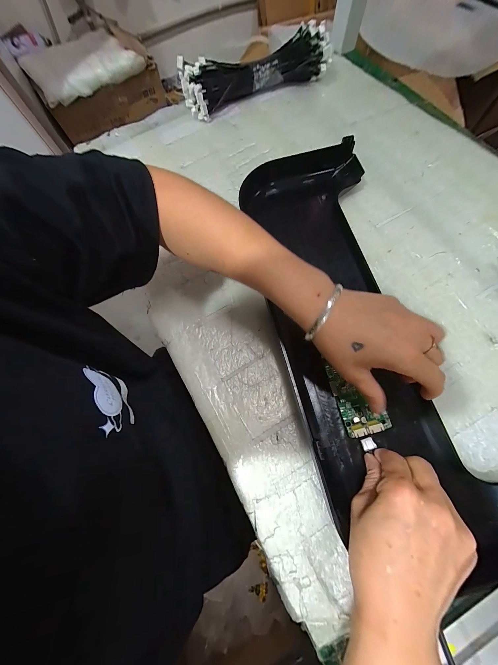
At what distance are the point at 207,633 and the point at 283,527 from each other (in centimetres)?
75.9

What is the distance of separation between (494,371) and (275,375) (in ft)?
0.821

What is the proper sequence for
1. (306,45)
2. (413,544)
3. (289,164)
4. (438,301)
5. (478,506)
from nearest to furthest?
(413,544) → (478,506) → (438,301) → (289,164) → (306,45)

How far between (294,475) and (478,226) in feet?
1.374

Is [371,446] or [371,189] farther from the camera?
[371,189]

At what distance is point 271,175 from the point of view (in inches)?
13.72

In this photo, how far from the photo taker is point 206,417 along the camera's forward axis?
0.915 feet

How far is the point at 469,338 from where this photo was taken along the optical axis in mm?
293

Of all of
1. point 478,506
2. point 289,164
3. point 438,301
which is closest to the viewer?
point 478,506

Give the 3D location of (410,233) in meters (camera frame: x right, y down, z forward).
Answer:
(0.229, -0.139, 0.342)

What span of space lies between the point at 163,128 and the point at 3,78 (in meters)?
0.843

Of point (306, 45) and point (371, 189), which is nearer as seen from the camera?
point (371, 189)

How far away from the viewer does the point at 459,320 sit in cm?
30.0

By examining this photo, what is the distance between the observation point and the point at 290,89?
452 mm

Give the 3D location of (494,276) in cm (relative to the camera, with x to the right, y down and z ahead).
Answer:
(32.1, -7.3, 31.6)

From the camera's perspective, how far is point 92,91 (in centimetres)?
101.3

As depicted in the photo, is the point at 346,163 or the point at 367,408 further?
the point at 346,163

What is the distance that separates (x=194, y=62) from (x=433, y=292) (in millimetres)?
545

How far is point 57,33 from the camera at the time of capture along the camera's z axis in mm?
933

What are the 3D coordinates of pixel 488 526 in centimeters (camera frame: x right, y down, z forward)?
(23.0, 18.5, 23.1)

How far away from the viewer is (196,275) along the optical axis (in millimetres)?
334

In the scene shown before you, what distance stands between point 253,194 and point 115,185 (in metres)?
0.219

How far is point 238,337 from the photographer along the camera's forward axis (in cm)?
30.6
